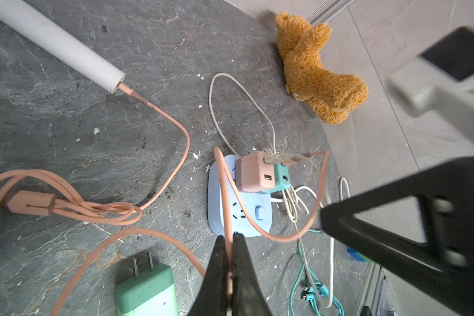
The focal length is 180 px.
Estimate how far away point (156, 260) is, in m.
0.180
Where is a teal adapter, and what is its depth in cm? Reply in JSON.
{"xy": [283, 184], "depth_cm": 22.4}
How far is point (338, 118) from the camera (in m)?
0.494
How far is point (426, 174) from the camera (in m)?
0.096
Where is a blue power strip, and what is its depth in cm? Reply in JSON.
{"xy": [257, 202], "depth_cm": 25.0}
